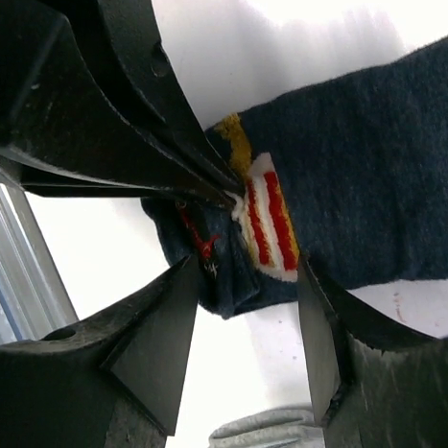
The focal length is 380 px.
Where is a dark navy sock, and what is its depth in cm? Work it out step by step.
Position in the image: (415, 164)
Opposite edges: (342, 77), (425, 278)
Size in pixels = sqrt((425 - 342)^2 + (278 - 77)^2) = 217 px
True size ≈ 7.9 cm
Distance = focal length * true size / size in pixels = 380 * 7.9 / 217 = 13.8 cm
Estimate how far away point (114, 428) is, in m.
0.07
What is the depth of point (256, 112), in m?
0.15
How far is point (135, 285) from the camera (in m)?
0.23
